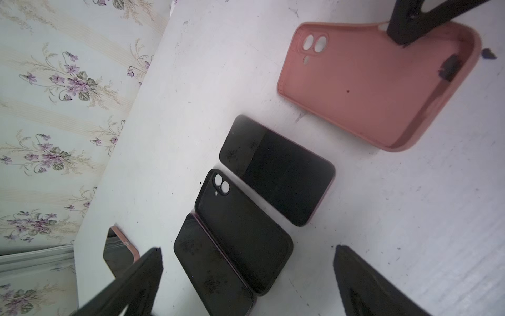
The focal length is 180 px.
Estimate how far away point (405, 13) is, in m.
0.120
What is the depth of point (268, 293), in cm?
19.6
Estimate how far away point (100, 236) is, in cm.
49.0
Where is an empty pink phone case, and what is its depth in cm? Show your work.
Location: (369, 82)
Edge pixels: (301, 24), (448, 100)
Size in the image = √((448 - 301)² + (100 - 24)²) = 165 px
True size ≈ 15.4 cm
Depth = focal length · true size / size in the image = 180 · 15.4 / 165 = 16.8 cm
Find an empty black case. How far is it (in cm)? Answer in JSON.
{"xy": [243, 232], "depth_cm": 22.3}
